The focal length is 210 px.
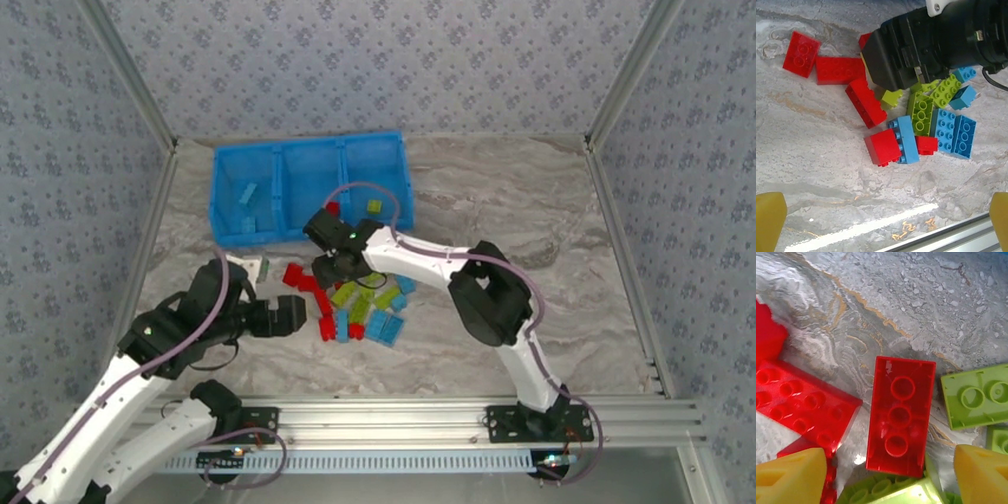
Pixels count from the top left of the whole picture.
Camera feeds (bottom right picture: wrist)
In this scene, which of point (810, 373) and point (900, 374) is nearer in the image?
point (900, 374)

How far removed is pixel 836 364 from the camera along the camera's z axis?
0.137 meters

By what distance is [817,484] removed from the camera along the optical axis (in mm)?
84

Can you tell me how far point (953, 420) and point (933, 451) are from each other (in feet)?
0.091

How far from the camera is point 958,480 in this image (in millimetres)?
88

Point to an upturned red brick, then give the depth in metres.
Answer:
(899,415), 0.113 metres

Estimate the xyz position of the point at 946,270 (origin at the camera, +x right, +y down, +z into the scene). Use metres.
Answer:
(0.039, -0.066, 0.123)

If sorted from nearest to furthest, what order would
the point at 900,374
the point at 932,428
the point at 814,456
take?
the point at 814,456 < the point at 900,374 < the point at 932,428

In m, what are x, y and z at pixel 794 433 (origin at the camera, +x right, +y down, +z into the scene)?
(-0.062, 0.039, 0.145)

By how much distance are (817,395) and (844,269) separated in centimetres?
8.2

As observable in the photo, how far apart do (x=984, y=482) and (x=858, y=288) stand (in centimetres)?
12.3

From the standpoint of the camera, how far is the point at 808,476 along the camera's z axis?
2.99 inches

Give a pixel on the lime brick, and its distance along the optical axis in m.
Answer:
(999, 391), 0.115 m

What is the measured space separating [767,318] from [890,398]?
0.084 meters

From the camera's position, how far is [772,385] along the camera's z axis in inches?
4.86

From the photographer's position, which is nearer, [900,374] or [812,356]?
[900,374]

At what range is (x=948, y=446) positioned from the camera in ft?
0.428

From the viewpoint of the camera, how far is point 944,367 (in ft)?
0.418

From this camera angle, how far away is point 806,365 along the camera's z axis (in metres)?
0.140
